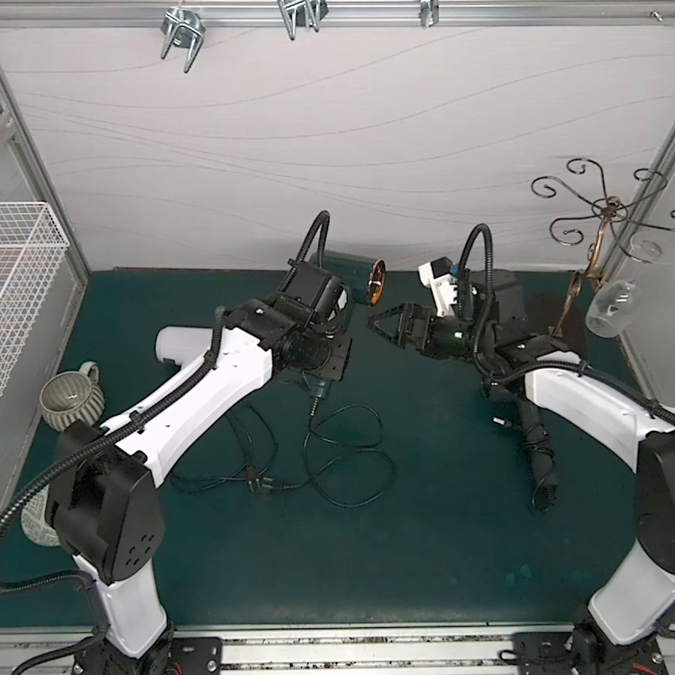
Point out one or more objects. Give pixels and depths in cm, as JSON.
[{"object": "small metal clamp", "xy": [428, 8], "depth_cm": 80.0}, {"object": "clear wine glass", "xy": [611, 305], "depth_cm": 87.4}, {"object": "green dryer black cord", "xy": [268, 488], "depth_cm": 91.4}, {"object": "metal u-bolt bracket", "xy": [303, 5], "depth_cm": 79.0}, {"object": "metal hook bracket", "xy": [178, 22], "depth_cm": 79.6}, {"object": "metal glass holder stand", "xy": [615, 218], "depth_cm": 88.6}]
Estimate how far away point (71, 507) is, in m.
0.482
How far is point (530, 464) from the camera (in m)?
0.930
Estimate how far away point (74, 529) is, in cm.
48.5
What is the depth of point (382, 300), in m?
0.881
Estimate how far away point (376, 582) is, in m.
0.825
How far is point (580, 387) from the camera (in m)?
0.596
